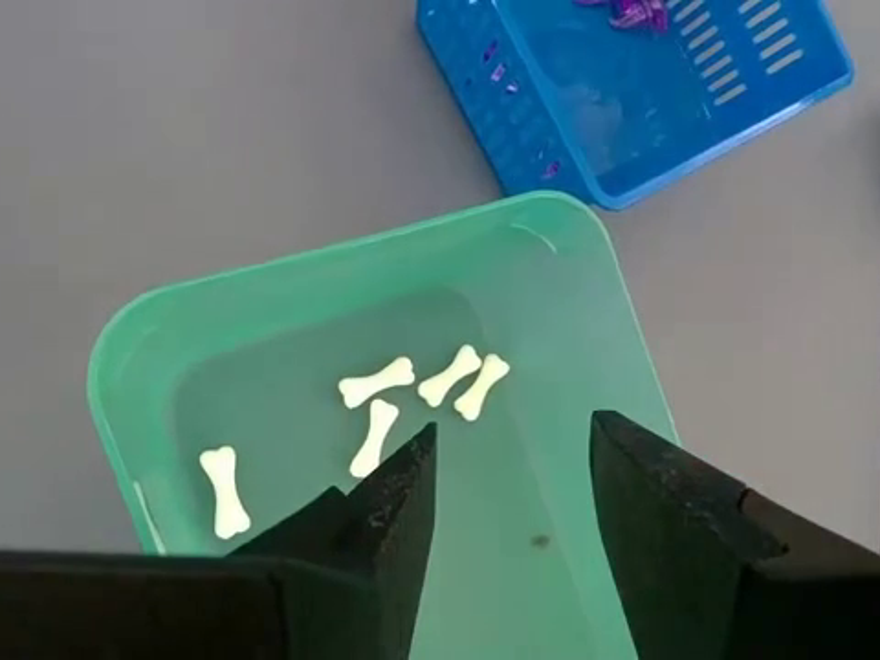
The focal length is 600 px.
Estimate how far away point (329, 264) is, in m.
0.139
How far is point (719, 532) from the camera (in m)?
0.062
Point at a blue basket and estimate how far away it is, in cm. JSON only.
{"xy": [605, 109], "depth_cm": 25.8}
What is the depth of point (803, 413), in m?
0.289
